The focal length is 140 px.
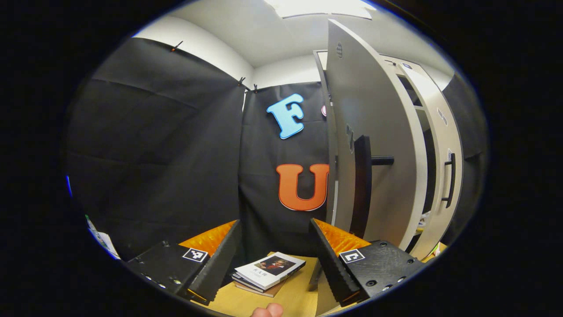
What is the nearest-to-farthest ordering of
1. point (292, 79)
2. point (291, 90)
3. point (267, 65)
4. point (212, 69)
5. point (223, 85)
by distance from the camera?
point (212, 69) < point (223, 85) < point (291, 90) < point (292, 79) < point (267, 65)

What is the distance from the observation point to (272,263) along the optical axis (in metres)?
0.469

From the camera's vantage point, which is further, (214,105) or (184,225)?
(214,105)

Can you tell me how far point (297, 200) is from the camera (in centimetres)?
78.6

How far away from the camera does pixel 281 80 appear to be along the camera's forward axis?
1.291 metres

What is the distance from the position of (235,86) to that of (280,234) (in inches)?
46.27

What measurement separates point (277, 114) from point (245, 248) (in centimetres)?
113.3

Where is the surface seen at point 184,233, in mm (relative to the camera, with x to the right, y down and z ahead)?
(-477, 408, 487)

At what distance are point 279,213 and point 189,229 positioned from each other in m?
0.534

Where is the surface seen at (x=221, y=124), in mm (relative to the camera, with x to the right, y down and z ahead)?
(-355, -248, 760)

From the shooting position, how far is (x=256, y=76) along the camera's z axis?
4.713 feet

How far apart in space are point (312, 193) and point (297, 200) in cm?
10.2

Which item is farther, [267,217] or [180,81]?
[267,217]

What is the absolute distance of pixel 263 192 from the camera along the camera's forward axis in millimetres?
846

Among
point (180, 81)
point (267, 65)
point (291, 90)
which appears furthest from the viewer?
point (267, 65)

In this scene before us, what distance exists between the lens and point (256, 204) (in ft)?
2.746

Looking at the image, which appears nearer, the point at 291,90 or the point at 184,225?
the point at 184,225

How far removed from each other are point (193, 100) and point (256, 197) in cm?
74.8

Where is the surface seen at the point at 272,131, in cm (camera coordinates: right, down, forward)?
(-5.1, -22.5, 92.0)

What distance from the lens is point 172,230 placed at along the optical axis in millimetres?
436

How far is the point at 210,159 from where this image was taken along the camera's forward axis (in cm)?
68.9

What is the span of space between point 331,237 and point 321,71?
0.492 m

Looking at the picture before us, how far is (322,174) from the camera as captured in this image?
755 mm
